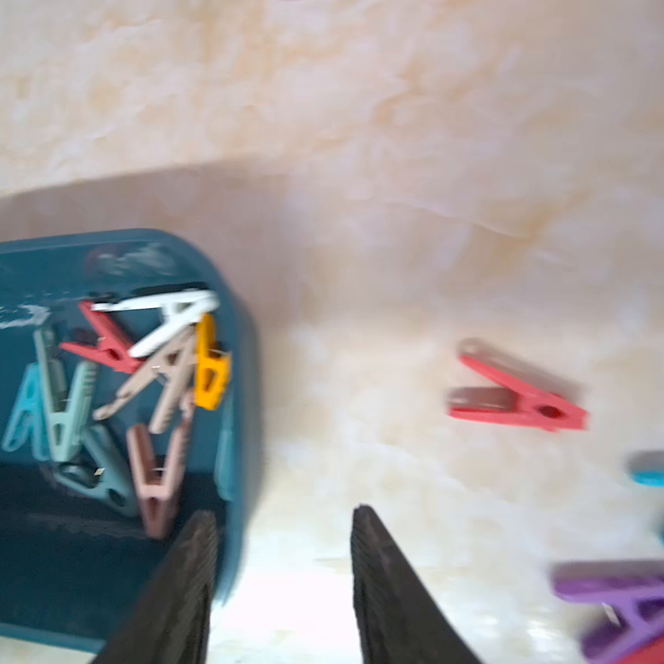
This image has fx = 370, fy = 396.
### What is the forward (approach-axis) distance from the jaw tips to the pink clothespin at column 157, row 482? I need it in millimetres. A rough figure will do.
88 mm.

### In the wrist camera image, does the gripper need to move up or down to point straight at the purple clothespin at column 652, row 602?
Down.

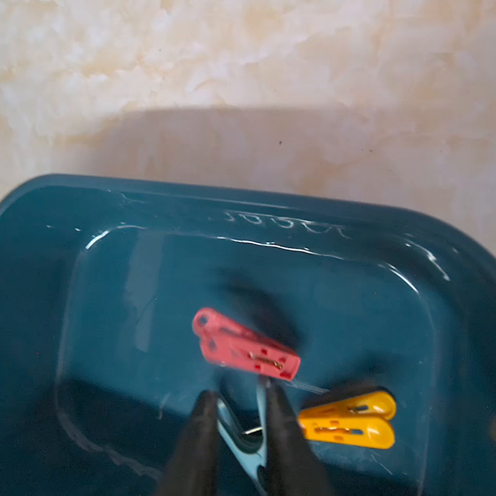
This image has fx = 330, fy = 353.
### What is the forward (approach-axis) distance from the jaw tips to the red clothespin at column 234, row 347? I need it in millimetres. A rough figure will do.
63 mm.

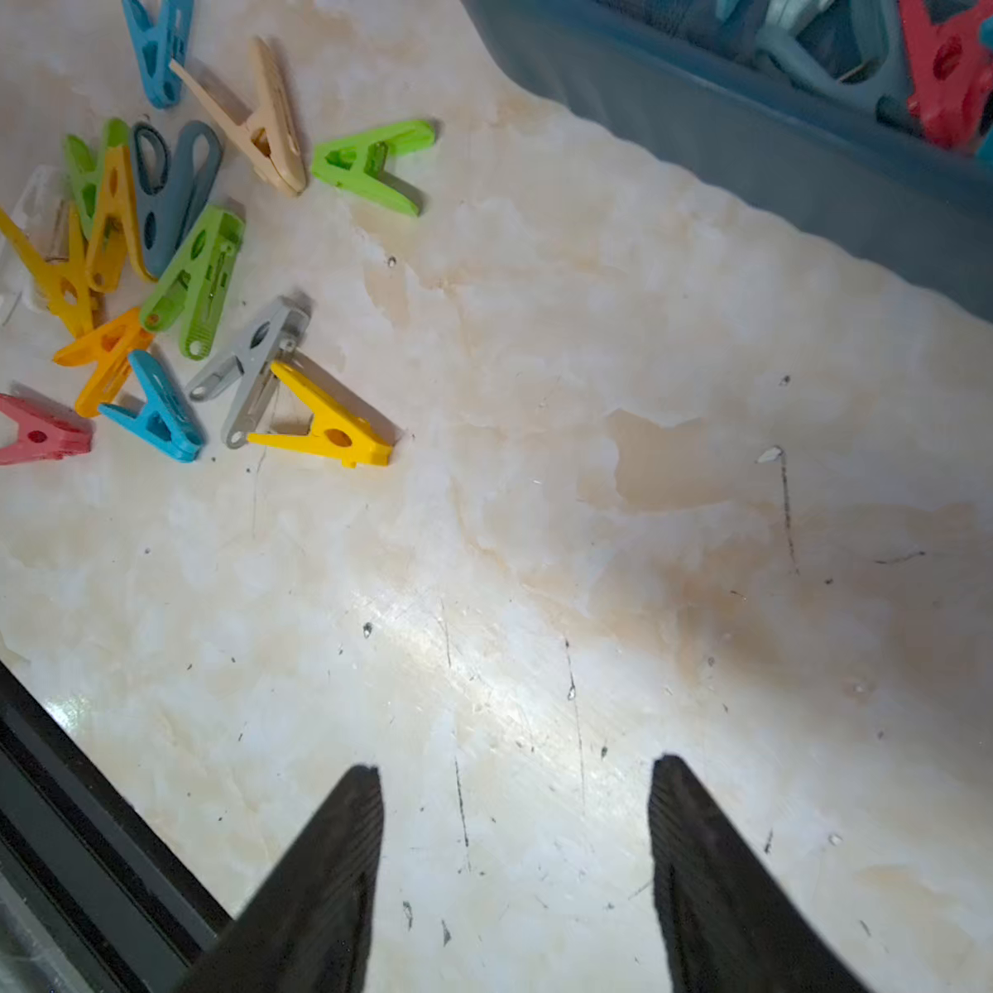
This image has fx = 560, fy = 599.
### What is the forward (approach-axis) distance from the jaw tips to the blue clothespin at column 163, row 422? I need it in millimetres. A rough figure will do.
155 mm.

